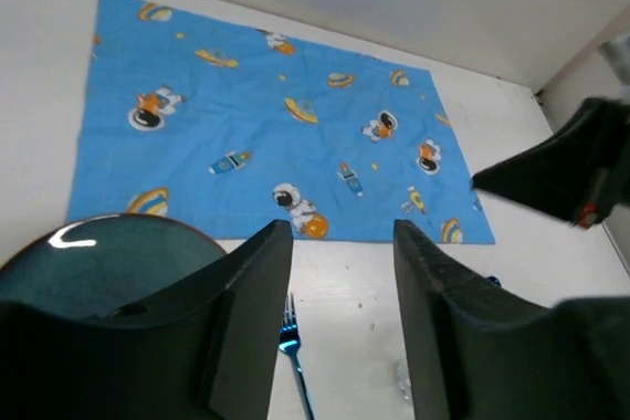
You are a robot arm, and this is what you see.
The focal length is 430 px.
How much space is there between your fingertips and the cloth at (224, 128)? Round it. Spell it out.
forty-three centimetres
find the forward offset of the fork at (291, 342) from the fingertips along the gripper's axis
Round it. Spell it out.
six centimetres
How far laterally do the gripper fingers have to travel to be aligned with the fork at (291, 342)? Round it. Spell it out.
left by six centimetres
